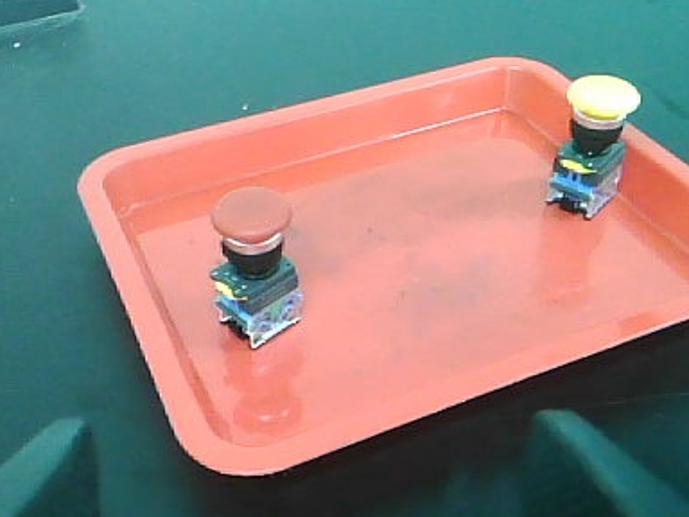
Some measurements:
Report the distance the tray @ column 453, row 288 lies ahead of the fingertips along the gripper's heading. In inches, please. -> 13.5
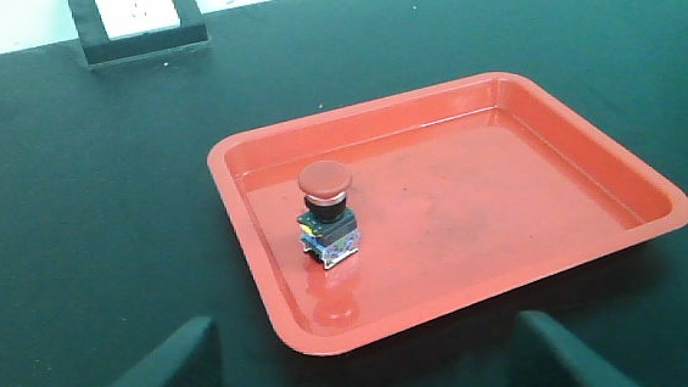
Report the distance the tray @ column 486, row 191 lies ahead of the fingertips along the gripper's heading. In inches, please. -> 15.3
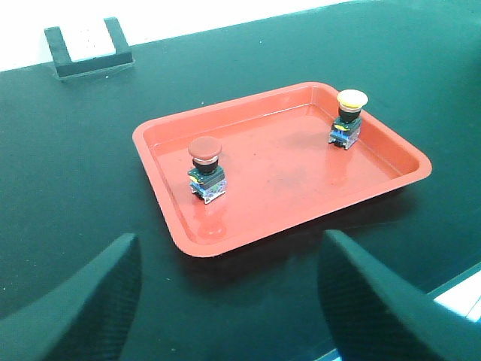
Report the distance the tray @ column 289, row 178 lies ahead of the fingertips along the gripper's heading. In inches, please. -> 13.5
